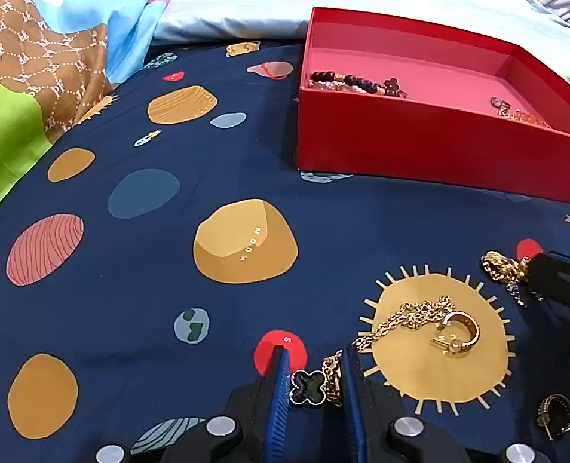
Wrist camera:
Q: distance between point <187, 326> and the navy planet-print sheet at <122, 291>? I need it in metres. -> 0.035 m
Find the depth of the navy planet-print sheet at <122, 291>. I need it in metres. -> 0.144 m
Report the depth value at point <253, 116>. I need it in metres. -> 0.248 m
Of point <472, 208> and point <9, 328>, which sits deeper in the scene? -> point <472, 208>
Depth difference? point <539, 14> vs. point <566, 370>. I need it in metres. -> 0.664 m
Is it point <187, 326> or point <84, 13> that's closer to the camera? -> point <187, 326>
What is the Euclidean distance between point <84, 13> and point <9, 328>? I need it in metres. -> 0.335 m
